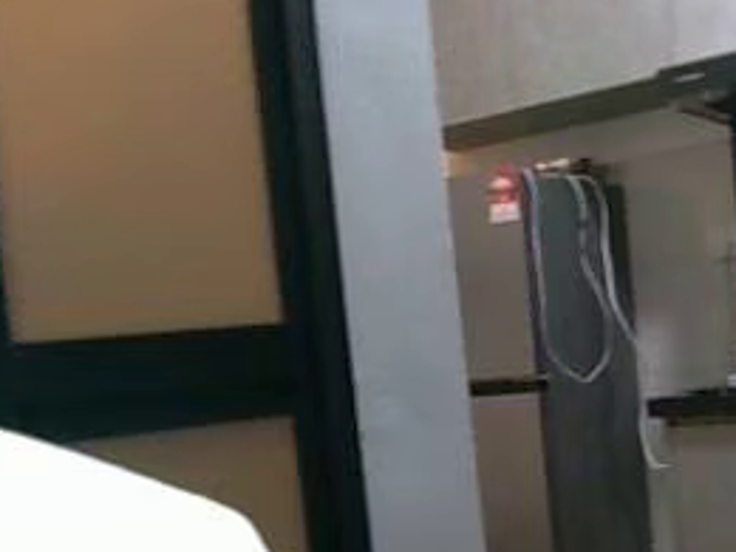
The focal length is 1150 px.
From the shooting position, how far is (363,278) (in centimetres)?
111.6

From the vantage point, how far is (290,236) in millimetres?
1070

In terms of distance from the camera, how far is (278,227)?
3.516 ft

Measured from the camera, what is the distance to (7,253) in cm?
91.1

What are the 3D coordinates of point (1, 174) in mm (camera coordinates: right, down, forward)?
(-275, -75, 916)

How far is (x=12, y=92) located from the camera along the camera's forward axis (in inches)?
36.57

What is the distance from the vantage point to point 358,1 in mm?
1160

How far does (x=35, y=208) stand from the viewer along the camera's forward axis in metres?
0.928

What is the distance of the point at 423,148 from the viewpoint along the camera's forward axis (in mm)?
1207

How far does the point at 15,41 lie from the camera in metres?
0.936

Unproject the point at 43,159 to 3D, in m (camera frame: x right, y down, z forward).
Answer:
(-0.249, -0.088, 0.936)
